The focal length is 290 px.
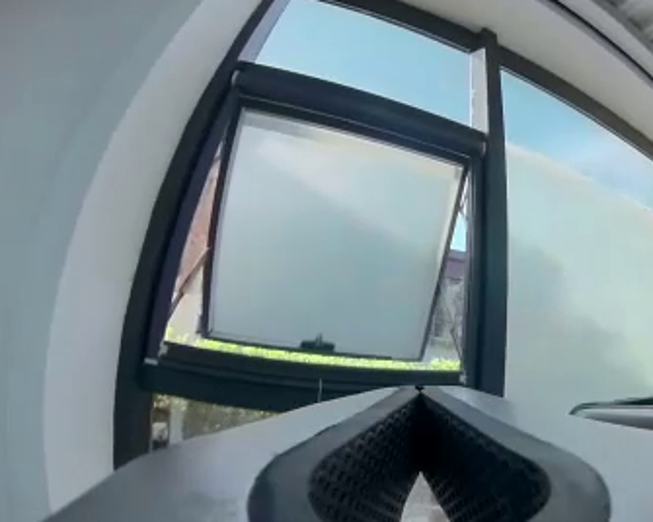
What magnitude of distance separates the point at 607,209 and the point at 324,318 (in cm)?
145.2

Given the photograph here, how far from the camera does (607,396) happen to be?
83.4 cm

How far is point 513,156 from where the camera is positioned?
0.99 m

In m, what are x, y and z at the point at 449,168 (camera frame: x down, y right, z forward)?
(-0.350, 0.445, 0.993)

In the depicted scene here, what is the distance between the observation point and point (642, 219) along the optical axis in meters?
1.04

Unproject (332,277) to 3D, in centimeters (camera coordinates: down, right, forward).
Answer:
(5.9, 1.9, 105.7)

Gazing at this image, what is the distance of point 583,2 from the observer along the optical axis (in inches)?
27.95

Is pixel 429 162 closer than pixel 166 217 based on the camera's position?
No

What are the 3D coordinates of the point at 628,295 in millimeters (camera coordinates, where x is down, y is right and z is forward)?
(197, 1425, 939)

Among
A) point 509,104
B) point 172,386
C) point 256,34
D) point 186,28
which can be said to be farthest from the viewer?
point 509,104

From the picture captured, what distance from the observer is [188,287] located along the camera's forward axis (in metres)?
0.88

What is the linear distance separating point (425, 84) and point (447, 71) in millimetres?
162

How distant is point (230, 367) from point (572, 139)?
5.655ft

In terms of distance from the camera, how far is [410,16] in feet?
3.46

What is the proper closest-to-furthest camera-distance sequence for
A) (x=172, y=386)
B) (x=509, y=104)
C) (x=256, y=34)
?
(x=172, y=386) < (x=256, y=34) < (x=509, y=104)

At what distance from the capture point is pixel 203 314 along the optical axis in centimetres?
104.2

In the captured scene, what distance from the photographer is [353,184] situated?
1.00m

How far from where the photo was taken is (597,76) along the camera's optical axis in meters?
0.96

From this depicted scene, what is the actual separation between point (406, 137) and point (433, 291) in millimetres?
578

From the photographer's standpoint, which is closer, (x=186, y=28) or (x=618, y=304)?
(x=186, y=28)

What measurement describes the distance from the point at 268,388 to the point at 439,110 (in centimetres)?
110.4

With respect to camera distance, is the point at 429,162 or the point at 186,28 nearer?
the point at 186,28

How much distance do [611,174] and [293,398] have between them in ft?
6.00
